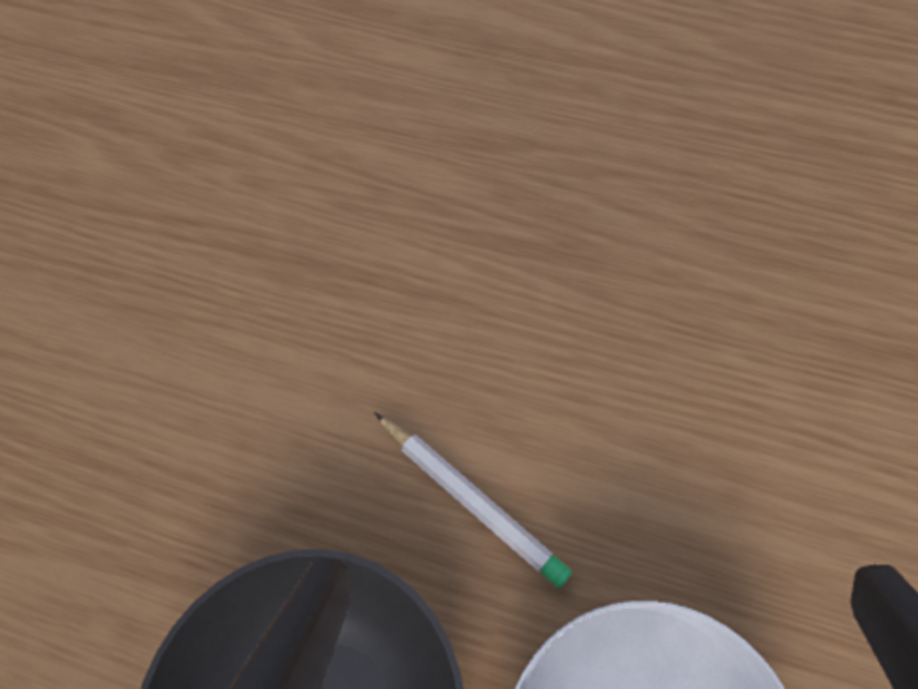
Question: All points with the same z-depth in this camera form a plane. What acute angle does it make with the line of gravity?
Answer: ~69°

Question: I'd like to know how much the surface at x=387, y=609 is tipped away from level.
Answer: ~51°

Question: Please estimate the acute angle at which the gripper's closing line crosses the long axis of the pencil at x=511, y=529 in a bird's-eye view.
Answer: ~40°

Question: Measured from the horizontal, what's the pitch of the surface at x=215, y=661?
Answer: ~54°

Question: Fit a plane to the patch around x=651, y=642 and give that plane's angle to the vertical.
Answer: ~90°

